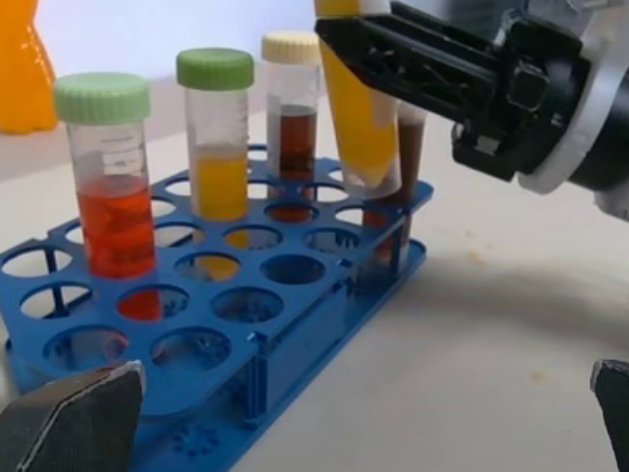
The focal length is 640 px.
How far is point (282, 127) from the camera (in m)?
0.349
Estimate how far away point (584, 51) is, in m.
0.251
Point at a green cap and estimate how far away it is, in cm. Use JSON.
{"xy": [90, 98], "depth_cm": 21.8}
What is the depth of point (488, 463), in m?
0.240
